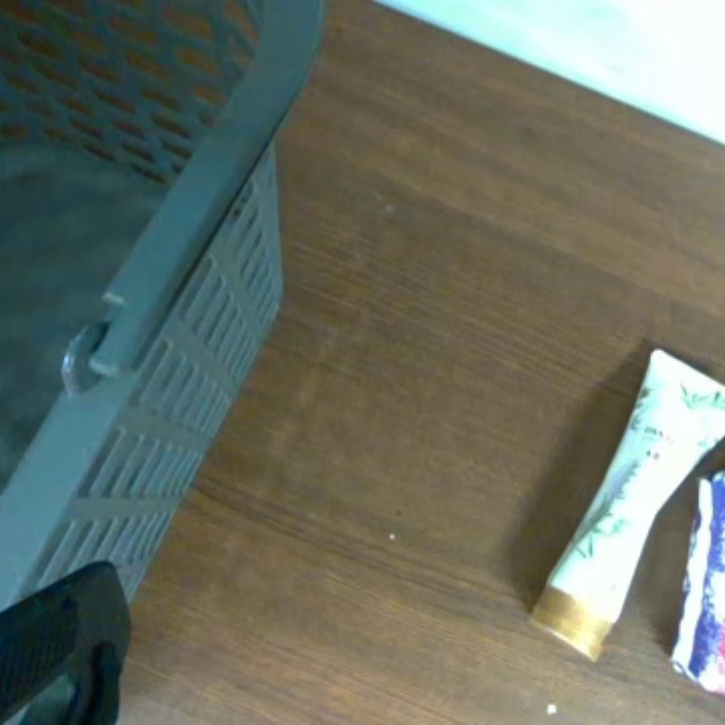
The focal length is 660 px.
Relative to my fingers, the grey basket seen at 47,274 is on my left.
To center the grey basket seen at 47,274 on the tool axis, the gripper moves 266 millimeters left and 61 millimeters down.
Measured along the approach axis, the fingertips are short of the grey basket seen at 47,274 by 335 millimeters.
